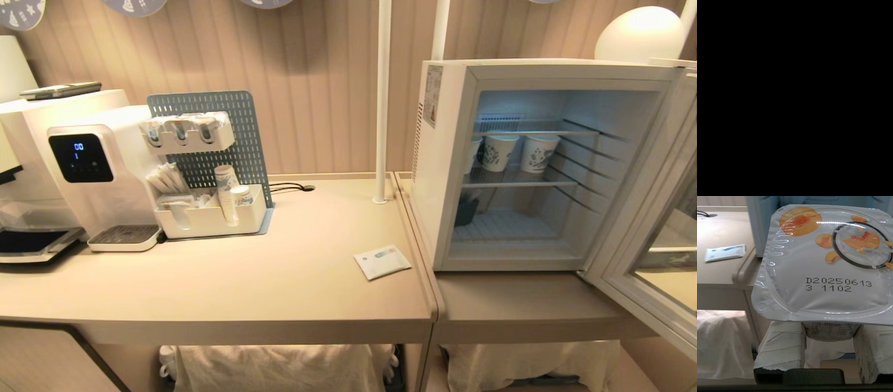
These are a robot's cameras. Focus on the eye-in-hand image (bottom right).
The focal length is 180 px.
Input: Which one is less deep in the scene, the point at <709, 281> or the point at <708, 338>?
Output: The point at <709, 281>.
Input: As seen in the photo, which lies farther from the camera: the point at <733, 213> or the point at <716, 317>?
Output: The point at <733, 213>.
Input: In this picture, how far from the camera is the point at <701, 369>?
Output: 32.2 inches.
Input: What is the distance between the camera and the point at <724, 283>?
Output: 18.4 inches.
